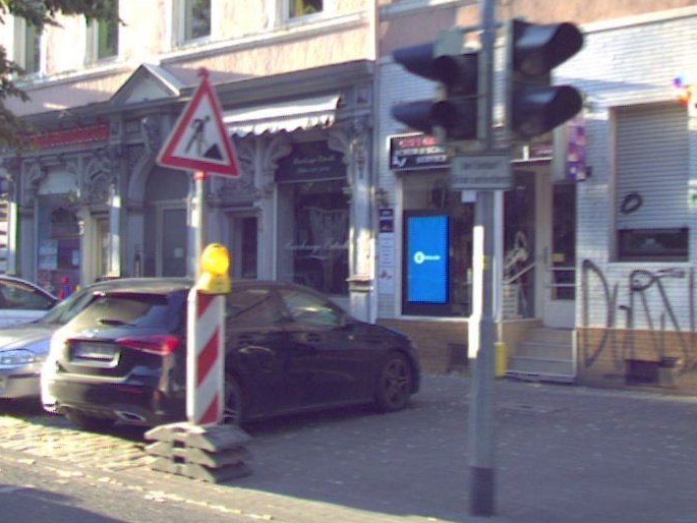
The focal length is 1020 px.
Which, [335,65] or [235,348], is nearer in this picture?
[235,348]

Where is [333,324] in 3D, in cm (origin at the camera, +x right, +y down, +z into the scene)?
(-16, 60, 1001)

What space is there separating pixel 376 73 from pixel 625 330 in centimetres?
516

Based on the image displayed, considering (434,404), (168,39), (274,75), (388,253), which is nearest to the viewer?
(434,404)

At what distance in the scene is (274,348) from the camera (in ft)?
24.3

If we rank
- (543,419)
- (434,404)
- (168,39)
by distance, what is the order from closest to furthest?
(543,419) < (434,404) < (168,39)

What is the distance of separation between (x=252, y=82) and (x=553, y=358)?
642cm

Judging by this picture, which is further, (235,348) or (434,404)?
(434,404)

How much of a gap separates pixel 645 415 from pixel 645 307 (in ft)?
7.31

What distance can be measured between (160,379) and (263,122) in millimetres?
8551

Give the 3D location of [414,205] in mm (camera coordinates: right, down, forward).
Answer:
(954, -815, 15068)

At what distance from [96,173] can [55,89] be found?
208 cm

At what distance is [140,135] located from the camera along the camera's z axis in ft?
60.5

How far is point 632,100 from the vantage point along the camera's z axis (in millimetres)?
12623

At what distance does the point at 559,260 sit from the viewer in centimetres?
1455

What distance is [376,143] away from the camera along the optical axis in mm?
15028

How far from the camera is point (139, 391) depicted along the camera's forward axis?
26.3ft

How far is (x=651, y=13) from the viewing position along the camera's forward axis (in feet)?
40.9

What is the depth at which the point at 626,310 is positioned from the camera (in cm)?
1264

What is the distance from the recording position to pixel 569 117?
6.26 m

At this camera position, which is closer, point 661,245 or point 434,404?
point 434,404

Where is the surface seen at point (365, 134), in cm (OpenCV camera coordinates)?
(24, -183, 1510)

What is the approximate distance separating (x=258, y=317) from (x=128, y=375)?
1.55 metres
